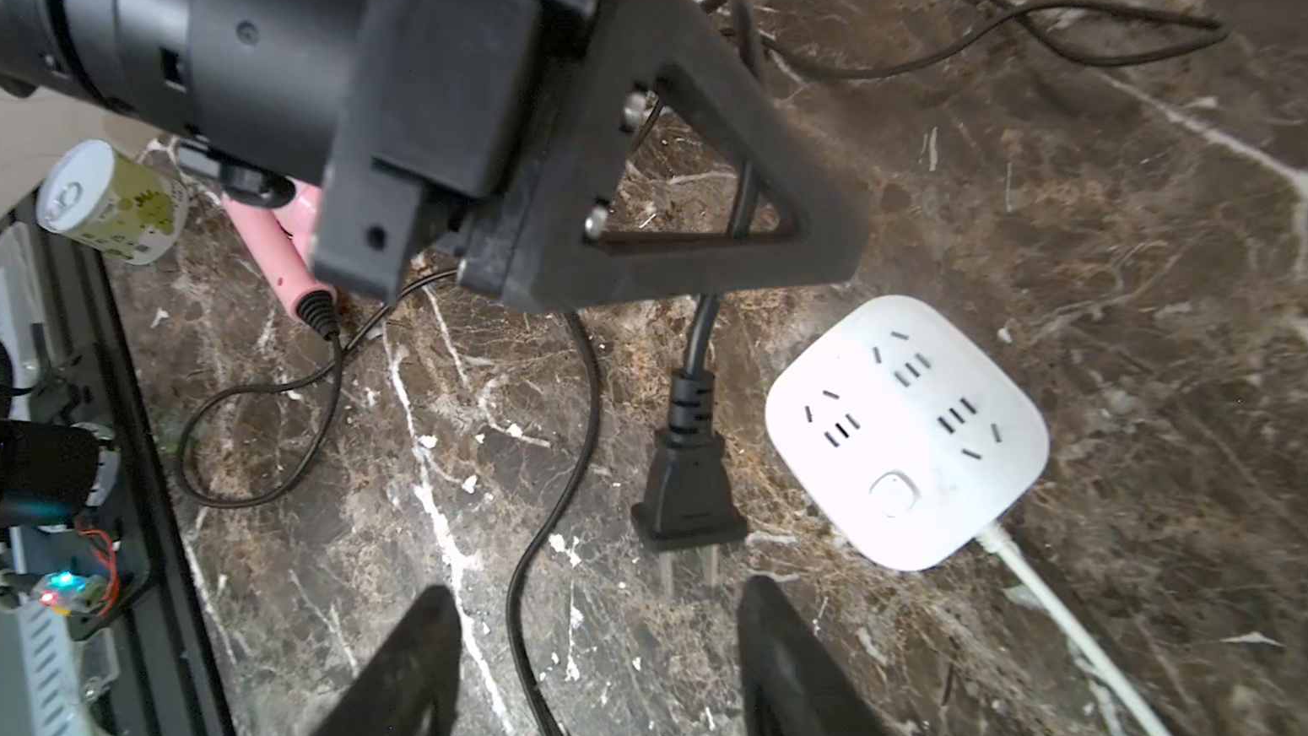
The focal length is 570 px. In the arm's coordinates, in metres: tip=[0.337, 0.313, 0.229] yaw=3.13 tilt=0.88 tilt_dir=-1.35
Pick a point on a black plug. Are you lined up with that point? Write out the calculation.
Black plug: at (696, 477)
Spot straight below the gripper: (711, 561)
Offset right in the picture ≈ 0.014 m, ignoring height (the point only appears left of the landing spot because of the viewpoint)
Offset up in the picture ≈ 0.024 m
Picture right, in the arm's axes = (cos(yaw), sin(yaw)) = (cos(3.13), sin(3.13)) = (-1.000, 0.012)
Picture up, in the arm's axes = (-sin(yaw), cos(yaw)) = (-0.012, -1.000)
Move = offset right × picture right + offset up × picture up = 0.014 × (-1.000, 0.012) + 0.024 × (-0.012, -1.000) = (-0.014, -0.024) m
Target = tip + move = (0.337, 0.313) + (-0.014, -0.024) = (0.323, 0.289) m
Distance to move = √((-0.014)² + (-0.024)²) = 0.028 m
Lined up (within 0.02 m)? 0.028 ≥ 0.02, so no
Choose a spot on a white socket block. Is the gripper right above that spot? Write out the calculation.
White socket block: at (910, 435)
Spot straight below the gripper: (711, 561)
Offset right in the picture ≈ 0.095 m
Offset up in the picture ≈ 0.052 m
Picture right, in the arm's axes = (cos(yaw), sin(yaw)) = (cos(3.13), sin(3.13)) = (-1.000, 0.012)
Picture up, in the arm's axes = (-sin(yaw), cos(yaw)) = (-0.012, -1.000)
Move = offset right × picture right + offset up × picture up = 0.095 × (-1.000, 0.012) + 0.052 × (-0.012, -1.000) = (-0.096, -0.051) m
Target = tip + move = (0.337, 0.313) + (-0.096, -0.051) = (0.241, 0.262) m
Distance to move = √((-0.096)² + (-0.051)²) = 0.109 m
Lined up (within 0.02 m)? 0.109 ≥ 0.02, so no
